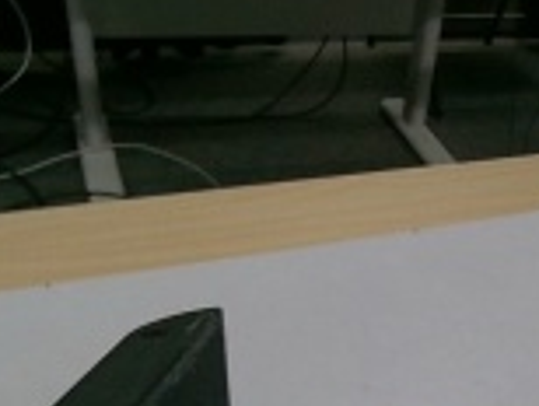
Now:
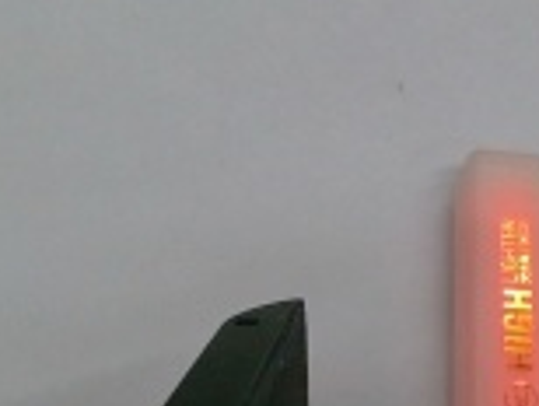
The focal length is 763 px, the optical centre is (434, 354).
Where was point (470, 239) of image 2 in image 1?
out of view
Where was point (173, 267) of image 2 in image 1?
out of view
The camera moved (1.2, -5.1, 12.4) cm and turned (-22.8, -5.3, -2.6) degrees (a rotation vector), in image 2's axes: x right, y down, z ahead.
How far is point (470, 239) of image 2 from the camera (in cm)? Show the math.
In image 1: out of view, so can't triangulate
Depth ≈ 17.4 cm
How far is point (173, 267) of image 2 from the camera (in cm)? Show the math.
In image 1: out of view, so can't triangulate
Depth ≈ 17.6 cm
